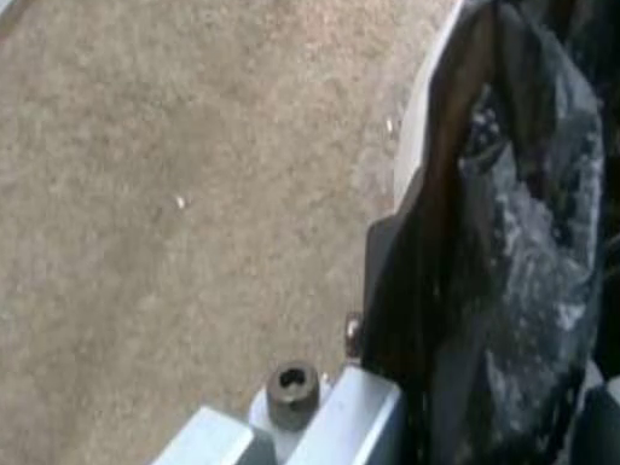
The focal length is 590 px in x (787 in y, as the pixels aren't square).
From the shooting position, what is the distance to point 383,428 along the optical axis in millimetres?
83

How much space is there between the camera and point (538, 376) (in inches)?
2.95

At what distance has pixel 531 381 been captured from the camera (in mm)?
75

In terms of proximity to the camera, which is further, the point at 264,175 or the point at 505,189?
the point at 264,175

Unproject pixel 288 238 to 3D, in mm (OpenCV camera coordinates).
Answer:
(-11, 2, 342)

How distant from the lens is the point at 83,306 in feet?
1.022

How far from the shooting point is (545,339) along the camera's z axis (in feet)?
0.247

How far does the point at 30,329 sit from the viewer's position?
0.304 m

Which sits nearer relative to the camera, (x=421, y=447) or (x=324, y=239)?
(x=421, y=447)

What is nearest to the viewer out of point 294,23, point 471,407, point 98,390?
point 471,407

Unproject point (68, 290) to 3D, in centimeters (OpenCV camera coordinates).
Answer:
(-11.8, 2.1, 31.3)

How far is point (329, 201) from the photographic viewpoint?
0.354 m

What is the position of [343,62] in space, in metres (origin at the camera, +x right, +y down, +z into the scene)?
(0.024, -0.085, 0.393)

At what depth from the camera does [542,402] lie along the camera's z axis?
0.075 m

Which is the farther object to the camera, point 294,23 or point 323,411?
point 294,23

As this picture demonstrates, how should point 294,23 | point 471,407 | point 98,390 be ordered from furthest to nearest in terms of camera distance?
point 294,23 > point 98,390 > point 471,407

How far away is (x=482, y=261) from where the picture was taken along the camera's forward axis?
0.080 meters

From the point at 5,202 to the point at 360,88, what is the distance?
206 mm

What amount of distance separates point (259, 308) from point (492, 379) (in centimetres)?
25.4

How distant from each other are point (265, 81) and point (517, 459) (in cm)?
32.0

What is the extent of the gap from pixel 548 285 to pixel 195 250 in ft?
0.889

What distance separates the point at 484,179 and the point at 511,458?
0.095 ft

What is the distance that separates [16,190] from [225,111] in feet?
0.371
